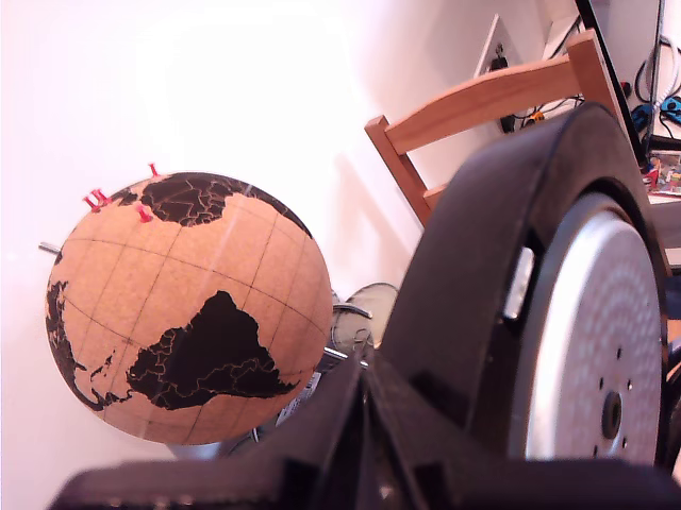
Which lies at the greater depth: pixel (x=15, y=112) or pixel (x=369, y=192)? From the camera's viewpoint, the farther of pixel (x=15, y=112) and pixel (x=369, y=192) is pixel (x=369, y=192).
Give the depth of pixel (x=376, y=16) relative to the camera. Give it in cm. The depth at pixel (x=376, y=16) is 87.7 cm.
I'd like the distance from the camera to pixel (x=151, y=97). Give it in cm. Relative to the camera, pixel (x=151, y=97) sits at a depth of 55.8 cm.
